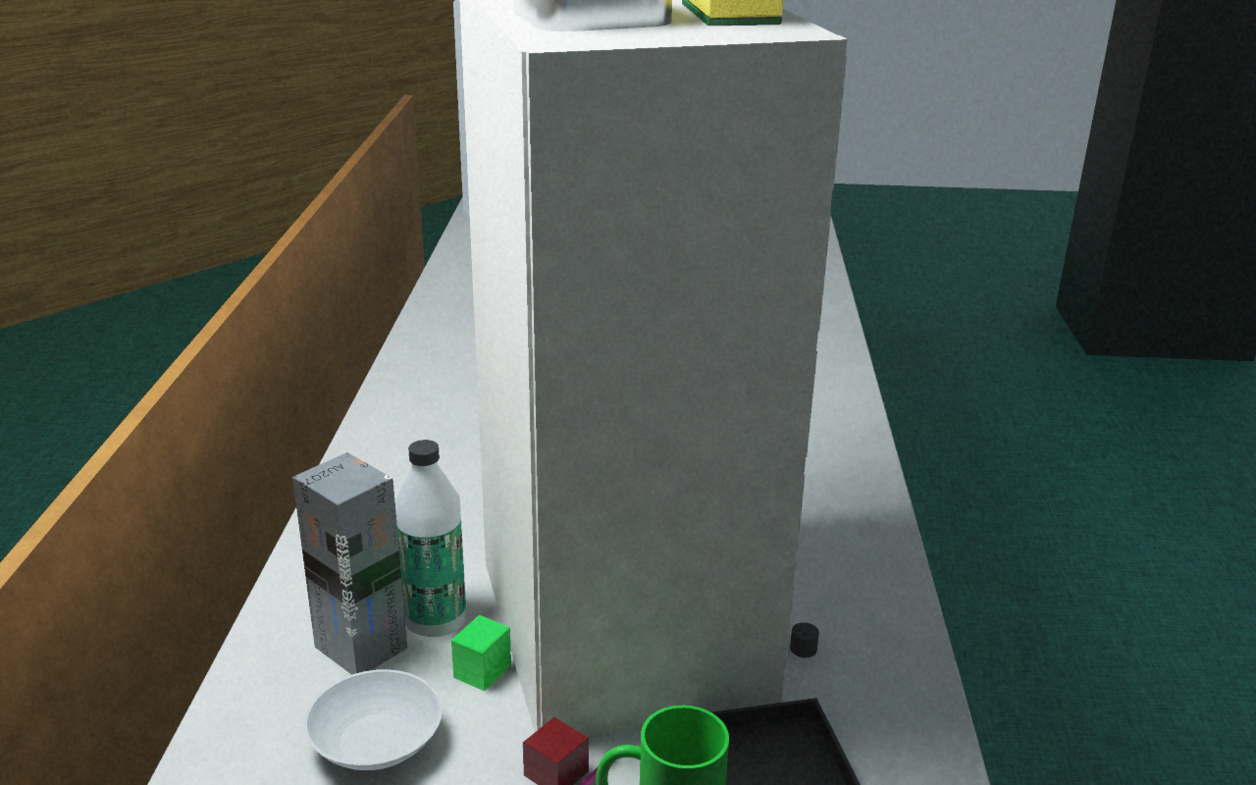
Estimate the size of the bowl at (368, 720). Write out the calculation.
True size ~ 12.5 cm
Edges: (306, 736), (441, 703)
Size in pixels = sqrt((441 - 306)**2 + (736 - 703)**2) = 139 px
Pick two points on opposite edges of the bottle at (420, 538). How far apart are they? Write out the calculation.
True size ~ 6.4 cm
Edges: (398, 540), (461, 535)
Size in pixels = sqrt((461 - 398)**2 + (540 - 535)**2) = 63 px
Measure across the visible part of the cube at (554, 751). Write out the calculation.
True size ~ 5.8 cm
Edges: (523, 751), (588, 751)
Size in pixels = 588 - 523 = 65 px
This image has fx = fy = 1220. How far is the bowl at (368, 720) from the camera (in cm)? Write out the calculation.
Depth = focal length * true size / size in pixels = 1220 * 12.5 / 139 = 109.7 cm
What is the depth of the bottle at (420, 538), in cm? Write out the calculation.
Depth = focal length * true size / size in pixels = 1220 * 6.4 / 63 = 123.9 cm
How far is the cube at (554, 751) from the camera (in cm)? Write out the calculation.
Depth = focal length * true size / size in pixels = 1220 * 5.8 / 65 = 108.9 cm
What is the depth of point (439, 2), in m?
4.95
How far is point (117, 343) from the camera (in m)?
4.00
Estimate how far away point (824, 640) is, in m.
1.29
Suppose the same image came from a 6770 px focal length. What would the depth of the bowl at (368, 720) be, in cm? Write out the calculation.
Depth = focal length * true size / size in pixels = 6770 * 12.5 / 139 = 608.8 cm
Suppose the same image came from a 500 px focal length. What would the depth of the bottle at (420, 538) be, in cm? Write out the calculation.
Depth = focal length * true size / size in pixels = 500 * 6.4 / 63 = 50.8 cm
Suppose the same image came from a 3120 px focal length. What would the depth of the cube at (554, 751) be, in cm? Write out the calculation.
Depth = focal length * true size / size in pixels = 3120 * 5.8 / 65 = 278.4 cm
